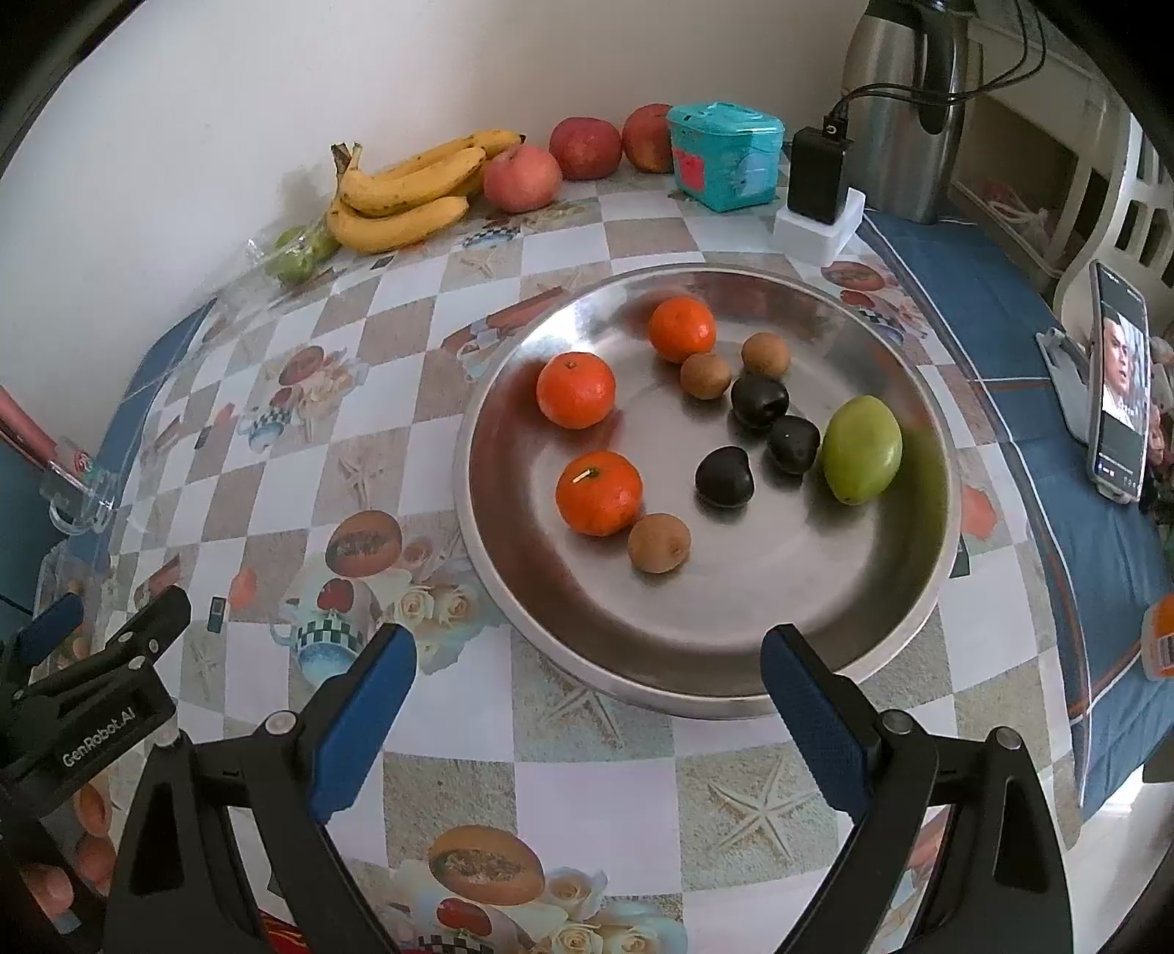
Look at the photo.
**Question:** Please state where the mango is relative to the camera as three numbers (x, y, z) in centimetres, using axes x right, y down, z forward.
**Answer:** (11.9, -2.4, 16.7)

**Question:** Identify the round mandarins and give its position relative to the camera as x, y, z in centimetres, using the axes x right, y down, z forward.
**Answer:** (0.6, -0.5, 18.4)

